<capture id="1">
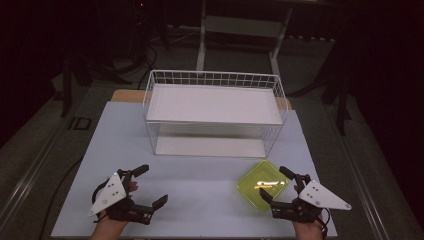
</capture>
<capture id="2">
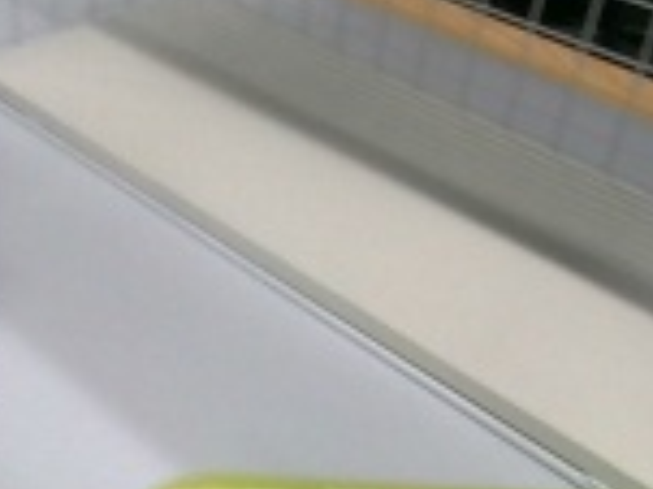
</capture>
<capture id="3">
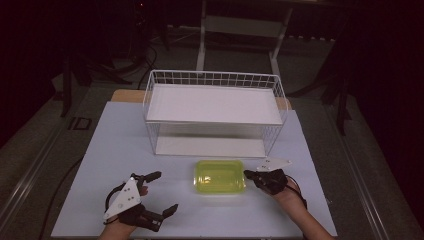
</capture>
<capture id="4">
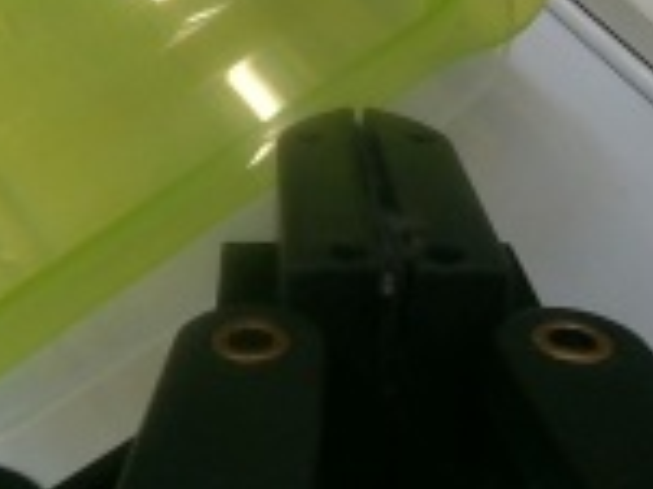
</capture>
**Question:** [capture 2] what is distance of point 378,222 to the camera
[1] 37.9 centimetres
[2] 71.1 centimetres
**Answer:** 1

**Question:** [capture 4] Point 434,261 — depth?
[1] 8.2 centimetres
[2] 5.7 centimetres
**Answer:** 1

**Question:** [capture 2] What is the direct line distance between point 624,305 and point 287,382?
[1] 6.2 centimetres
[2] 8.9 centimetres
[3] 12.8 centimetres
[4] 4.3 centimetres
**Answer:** 3

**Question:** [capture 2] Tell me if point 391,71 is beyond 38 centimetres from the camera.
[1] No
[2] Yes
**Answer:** 2

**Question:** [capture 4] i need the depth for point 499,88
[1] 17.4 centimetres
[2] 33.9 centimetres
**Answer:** 1

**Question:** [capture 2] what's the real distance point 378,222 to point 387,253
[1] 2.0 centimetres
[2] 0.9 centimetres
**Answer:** 1

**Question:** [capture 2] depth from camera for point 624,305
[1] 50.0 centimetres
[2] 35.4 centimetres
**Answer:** 2

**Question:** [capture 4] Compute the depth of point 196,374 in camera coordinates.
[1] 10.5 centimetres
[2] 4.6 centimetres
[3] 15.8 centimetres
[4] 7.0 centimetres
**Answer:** 4

